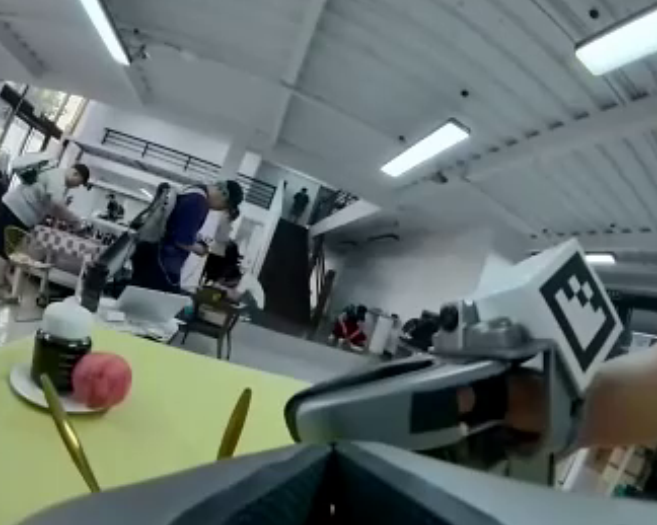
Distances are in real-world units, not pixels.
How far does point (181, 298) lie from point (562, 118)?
2.632 metres

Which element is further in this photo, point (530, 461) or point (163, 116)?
point (163, 116)

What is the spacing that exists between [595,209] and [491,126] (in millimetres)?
1529

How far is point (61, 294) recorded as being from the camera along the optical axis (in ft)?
8.001

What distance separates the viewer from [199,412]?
1.248 ft

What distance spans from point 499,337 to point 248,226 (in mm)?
4619

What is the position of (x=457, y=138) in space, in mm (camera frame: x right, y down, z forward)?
(893, -878, 2002)

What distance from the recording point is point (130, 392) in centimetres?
35.7

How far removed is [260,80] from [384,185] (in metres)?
2.080

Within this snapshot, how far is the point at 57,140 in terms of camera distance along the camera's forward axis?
331.7 centimetres

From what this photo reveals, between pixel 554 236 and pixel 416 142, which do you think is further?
pixel 554 236

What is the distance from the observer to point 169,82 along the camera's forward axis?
114.65 inches

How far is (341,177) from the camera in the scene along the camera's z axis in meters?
3.837

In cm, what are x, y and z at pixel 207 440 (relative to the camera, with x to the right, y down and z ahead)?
(-14.8, 21.5, 32.0)

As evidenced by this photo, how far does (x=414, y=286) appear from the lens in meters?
4.200

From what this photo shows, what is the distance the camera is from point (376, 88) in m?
2.306

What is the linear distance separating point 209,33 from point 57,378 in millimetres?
2760

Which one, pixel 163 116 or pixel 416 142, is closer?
pixel 416 142

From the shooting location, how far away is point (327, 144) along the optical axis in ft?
11.362

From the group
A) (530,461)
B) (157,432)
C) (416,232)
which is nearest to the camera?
(530,461)

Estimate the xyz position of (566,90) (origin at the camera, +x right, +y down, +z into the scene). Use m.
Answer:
(1.517, -1.149, 1.568)

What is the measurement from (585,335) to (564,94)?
234.7 centimetres

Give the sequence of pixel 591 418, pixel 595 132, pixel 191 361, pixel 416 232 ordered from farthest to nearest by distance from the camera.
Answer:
1. pixel 416 232
2. pixel 595 132
3. pixel 191 361
4. pixel 591 418
